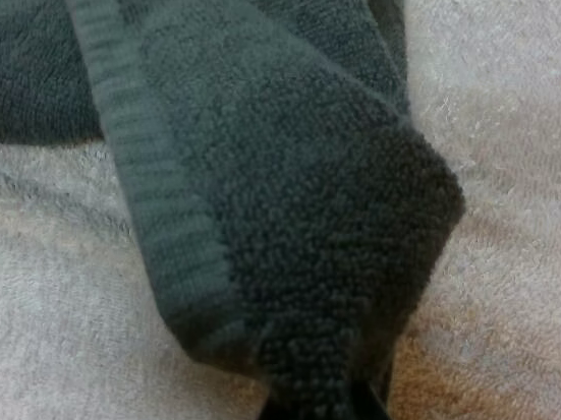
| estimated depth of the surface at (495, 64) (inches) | 11 |
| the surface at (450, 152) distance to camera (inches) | 11 |
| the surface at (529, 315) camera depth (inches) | 11 |
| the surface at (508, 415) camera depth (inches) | 10 |
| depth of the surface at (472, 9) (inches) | 11 |
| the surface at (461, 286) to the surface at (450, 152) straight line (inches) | 2 |
